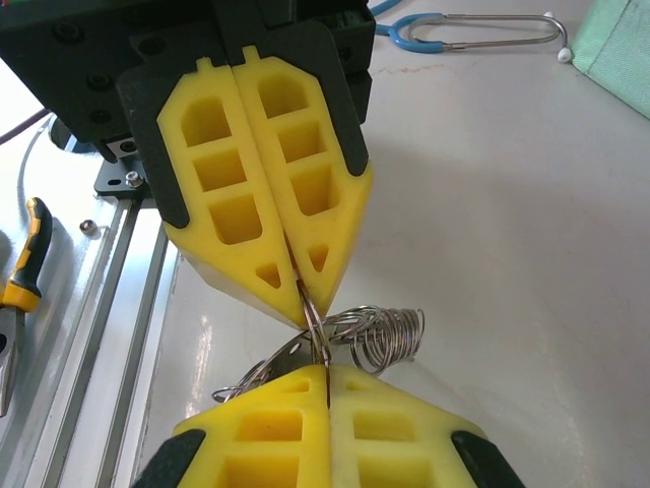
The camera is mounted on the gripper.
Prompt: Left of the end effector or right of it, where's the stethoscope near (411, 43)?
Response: Right

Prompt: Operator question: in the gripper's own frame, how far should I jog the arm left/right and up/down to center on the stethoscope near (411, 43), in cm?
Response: Right: 8.8 cm, then up: 7.3 cm

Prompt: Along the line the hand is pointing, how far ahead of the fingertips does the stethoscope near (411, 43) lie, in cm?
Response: Roughly 40.0 cm

